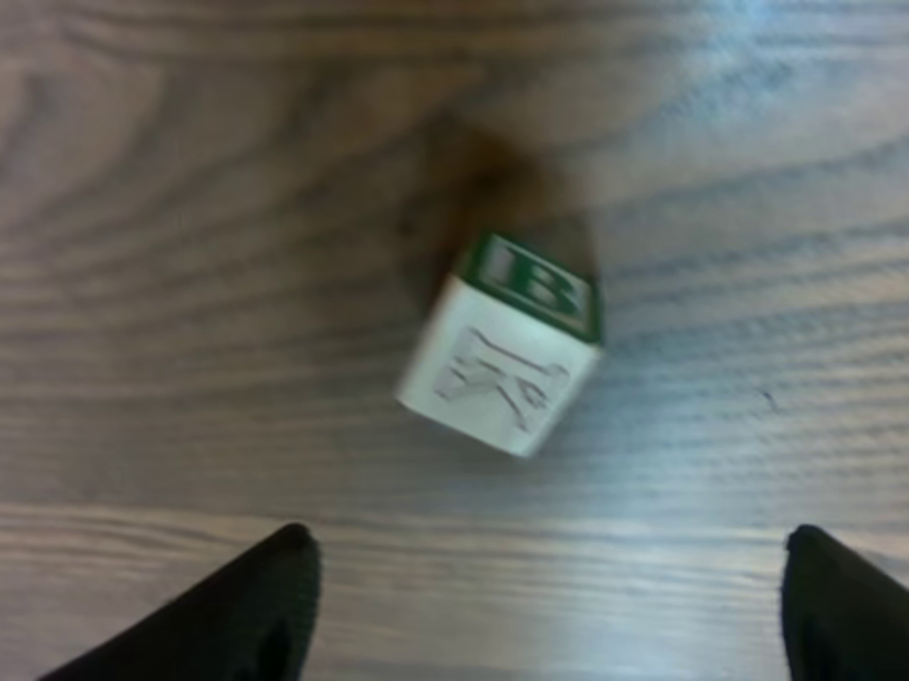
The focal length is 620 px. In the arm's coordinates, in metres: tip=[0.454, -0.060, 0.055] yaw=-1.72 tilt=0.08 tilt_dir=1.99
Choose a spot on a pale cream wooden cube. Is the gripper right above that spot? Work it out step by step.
Pale cream wooden cube: pixel (508, 352)
Spot straight below the gripper: (548, 440)
Error right in the image ≈ -0.008 m
Error up in the image ≈ 0.019 m
Image right, in the arm's axes = (cos(yaw), sin(yaw)) = (cos(-1.72), sin(-1.72)) = (-0.149, -0.989)
Image up, in the arm's axes = (-sin(yaw), cos(yaw)) = (0.989, -0.149)
Move = error right × image right + error up × image up = -0.008 × (-0.149, -0.989) + 0.019 × (0.989, -0.149) = (0.020, 0.005) m
Goal = tip + move = (0.454, -0.060) + (0.020, 0.005) = (0.474, -0.055) m
Length of the move = √(0.020² + 0.005²) = 0.021 m
Lined up (within 0.02 m)? 0.021 ≥ 0.02, so no
